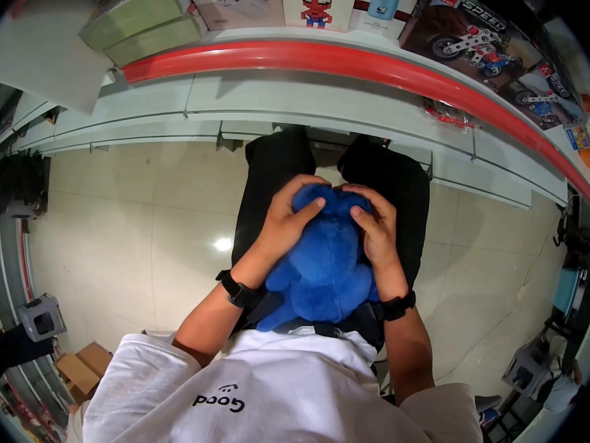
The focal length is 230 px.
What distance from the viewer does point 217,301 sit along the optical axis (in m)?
0.322

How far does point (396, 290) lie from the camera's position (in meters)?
0.331

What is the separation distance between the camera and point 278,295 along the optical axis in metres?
0.357

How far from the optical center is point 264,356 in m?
0.314

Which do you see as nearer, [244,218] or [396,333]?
[396,333]

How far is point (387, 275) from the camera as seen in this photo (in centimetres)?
33.4

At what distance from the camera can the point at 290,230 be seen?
12.08 inches

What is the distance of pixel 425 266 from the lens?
995 millimetres

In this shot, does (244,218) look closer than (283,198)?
No

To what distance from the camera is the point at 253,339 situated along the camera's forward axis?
1.222ft

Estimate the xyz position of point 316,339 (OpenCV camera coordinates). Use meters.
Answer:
(0.037, 0.194, 0.337)

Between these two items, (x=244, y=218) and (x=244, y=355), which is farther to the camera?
(x=244, y=218)

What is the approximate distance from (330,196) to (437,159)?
2.448ft

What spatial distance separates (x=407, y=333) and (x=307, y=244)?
0.232 m

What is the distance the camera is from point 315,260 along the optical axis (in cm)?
32.0

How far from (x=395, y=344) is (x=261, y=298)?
0.248 meters

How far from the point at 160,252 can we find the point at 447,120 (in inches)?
52.55

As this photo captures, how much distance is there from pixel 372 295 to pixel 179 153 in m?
1.049

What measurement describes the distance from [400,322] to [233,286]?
0.918 feet

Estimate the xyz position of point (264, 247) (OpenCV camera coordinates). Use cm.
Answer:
(-4.4, 3.8, 32.2)

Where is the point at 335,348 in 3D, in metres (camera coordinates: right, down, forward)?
(0.071, 0.210, 0.329)
